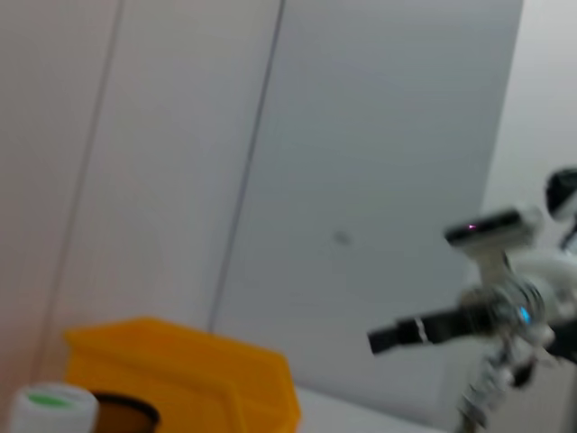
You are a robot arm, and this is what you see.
<question>Which would the camera see as farther away: the surface at 357,85 or the surface at 194,280?</question>
<answer>The surface at 357,85 is further away.</answer>
<question>Find the depth of the surface at 152,142. I need it in millimeters.</question>
<answer>About 657 mm.</answer>
<question>quick q: the surface at 382,132 under 400 mm from the cam?</question>
<answer>no</answer>
<question>Range to the surface at 213,161? I need it in millimeters.</question>
<answer>Estimated at 783 mm.</answer>
